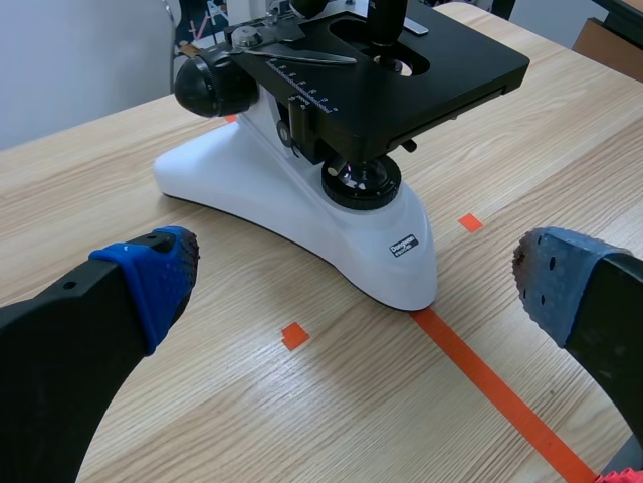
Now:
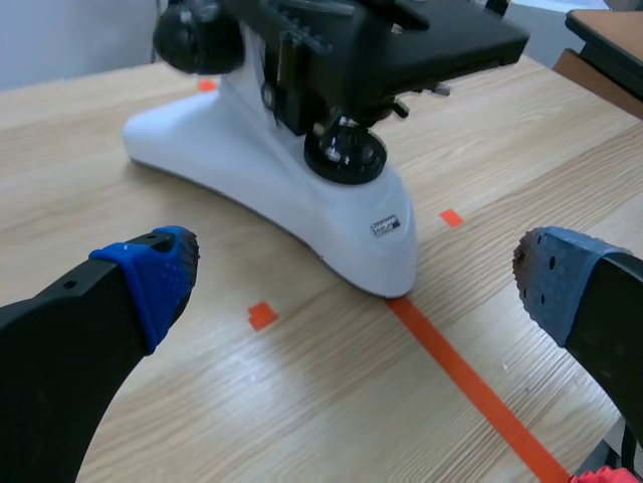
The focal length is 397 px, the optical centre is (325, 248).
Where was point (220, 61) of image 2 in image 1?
[237, 104]
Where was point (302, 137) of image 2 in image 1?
[319, 165]
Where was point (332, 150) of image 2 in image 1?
[347, 177]
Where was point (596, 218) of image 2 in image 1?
[622, 209]
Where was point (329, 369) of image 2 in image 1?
[359, 384]
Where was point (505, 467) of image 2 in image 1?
[532, 469]
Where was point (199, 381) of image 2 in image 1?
[243, 402]
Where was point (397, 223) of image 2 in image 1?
[415, 242]
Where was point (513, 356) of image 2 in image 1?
[538, 359]
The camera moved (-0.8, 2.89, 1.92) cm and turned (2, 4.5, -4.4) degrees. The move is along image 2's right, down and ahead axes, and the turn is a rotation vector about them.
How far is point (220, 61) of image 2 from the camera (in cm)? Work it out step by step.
In image 1: (237, 104)
Lens distortion: small
Corrected for the turn = (237, 104) rotated by (-2, -4.5, 4.4) degrees = (216, 109)
Parallax in y = 109 - 61 = 48 px
Pixels from centre = 109 - 248 = -139 px
Depth = (focal length * move down - pixels from centre * move ahead) / parallax = (397 * 2.89 - (-139) * 1.92) / 48 = (1147.33 - (-266.88)) / 48 = 1414.21 / 48 = 29.5 cm
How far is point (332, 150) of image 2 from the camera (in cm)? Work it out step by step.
In image 1: (347, 177)
Lens distortion: small
Corrected for the turn = (347, 177) rotated by (-2, -4.5, 4.4) degrees = (321, 192)
Parallax in y = 192 - 150 = 42 px
Pixels from centre = 192 - 248 = -56 px
Depth = (focal length * move down - pixels from centre * move ahead) / parallax = (397 * 2.89 - (-56) * 1.92) / 42 = (1147.33 - (-107.52)) / 42 = 1254.85 / 42 = 29.9 cm
